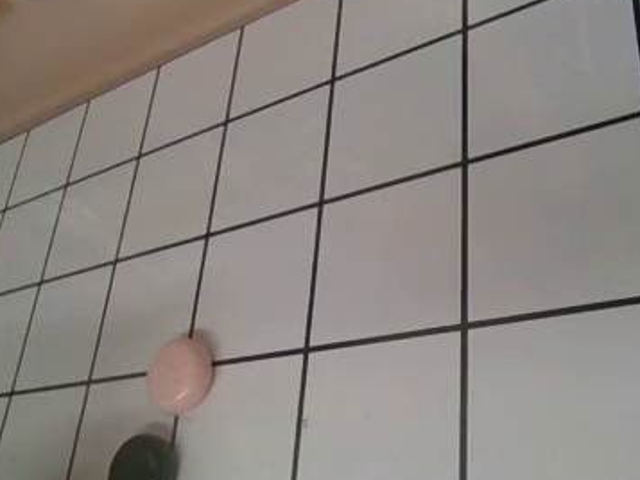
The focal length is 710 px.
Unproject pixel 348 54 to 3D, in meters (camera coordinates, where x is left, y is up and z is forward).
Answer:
(-0.020, 0.130, 0.510)

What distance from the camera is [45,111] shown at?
2.555ft

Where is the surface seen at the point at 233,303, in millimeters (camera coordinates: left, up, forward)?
(57, -42, 467)

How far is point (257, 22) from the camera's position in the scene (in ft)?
1.958

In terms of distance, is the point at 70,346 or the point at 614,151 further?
the point at 70,346

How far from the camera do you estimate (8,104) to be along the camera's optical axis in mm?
801

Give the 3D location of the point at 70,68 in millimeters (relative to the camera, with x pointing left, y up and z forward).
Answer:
(252, 172, 735)

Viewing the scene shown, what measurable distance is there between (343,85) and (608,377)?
278mm

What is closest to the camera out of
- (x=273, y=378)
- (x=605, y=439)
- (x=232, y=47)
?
(x=605, y=439)

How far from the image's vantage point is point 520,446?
1.033 feet

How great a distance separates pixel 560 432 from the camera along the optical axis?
308mm

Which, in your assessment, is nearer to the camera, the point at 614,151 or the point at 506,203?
the point at 614,151

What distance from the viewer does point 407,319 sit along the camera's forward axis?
0.382m

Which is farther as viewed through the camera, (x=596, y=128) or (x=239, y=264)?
(x=239, y=264)

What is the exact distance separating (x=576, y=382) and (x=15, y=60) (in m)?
0.644

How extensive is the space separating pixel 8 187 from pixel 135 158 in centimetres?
20.4

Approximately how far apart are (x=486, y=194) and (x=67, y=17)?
0.467 meters

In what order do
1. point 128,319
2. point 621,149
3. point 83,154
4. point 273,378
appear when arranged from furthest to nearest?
point 83,154 → point 128,319 → point 273,378 → point 621,149

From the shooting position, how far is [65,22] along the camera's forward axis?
68.0 centimetres

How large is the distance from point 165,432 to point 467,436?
8.25 inches

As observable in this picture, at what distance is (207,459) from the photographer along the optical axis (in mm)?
420

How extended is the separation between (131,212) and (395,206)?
10.10 inches

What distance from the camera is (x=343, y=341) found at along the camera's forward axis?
401 mm
